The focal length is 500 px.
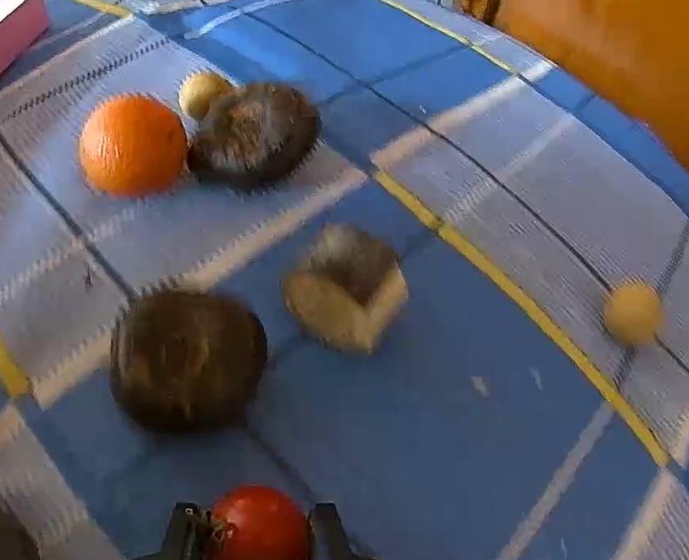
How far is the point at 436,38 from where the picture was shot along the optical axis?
11.37 inches

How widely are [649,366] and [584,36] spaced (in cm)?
25.7

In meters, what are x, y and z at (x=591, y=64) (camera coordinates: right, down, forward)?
(0.189, -0.169, 0.317)

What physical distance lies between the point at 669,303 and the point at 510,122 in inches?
4.72

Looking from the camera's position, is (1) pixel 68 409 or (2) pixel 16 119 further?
(2) pixel 16 119

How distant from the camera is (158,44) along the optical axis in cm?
23.3

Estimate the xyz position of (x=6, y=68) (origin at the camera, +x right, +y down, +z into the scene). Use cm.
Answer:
(-18.1, -13.5, 21.9)

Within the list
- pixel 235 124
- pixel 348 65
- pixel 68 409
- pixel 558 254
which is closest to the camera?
pixel 68 409

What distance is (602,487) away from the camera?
14.5cm

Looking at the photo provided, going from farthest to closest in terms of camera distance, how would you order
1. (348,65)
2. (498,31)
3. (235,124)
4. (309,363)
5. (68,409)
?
(498,31) → (348,65) → (235,124) → (309,363) → (68,409)

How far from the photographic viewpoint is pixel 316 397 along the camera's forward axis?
5.65 inches

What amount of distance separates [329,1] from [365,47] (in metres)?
0.064

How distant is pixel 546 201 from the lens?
217 millimetres

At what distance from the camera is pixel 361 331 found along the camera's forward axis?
140mm

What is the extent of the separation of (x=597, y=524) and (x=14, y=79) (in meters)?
0.331

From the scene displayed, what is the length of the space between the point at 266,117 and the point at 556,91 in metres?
0.209

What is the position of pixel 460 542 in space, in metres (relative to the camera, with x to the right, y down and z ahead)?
(0.037, 0.073, 0.127)

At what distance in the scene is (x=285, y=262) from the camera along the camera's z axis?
6.66 inches

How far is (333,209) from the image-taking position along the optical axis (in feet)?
0.614

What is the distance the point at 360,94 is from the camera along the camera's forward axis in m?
0.233

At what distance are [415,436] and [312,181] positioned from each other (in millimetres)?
104

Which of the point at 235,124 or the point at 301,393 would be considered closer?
the point at 301,393

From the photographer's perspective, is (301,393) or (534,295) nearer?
(301,393)
